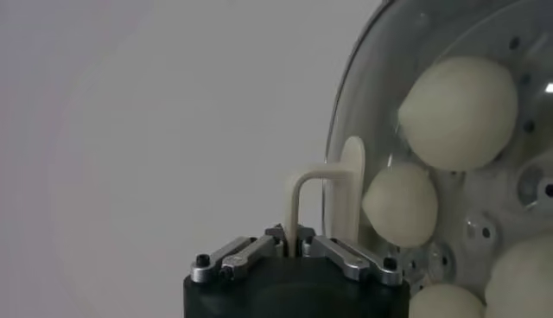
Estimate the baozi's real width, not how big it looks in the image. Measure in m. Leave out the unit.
0.07
